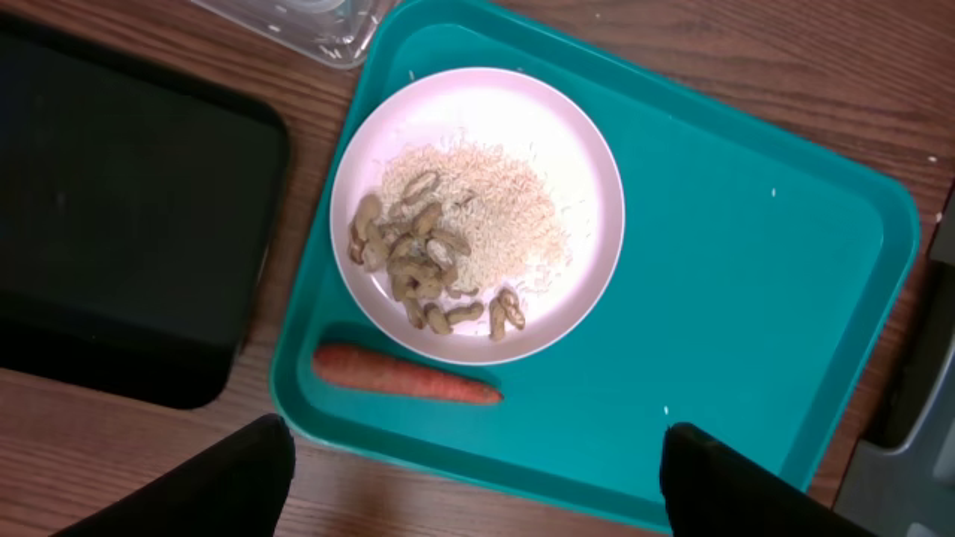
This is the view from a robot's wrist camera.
> width of the white plate near [488, 106] in centimetres?
around 18.6 cm
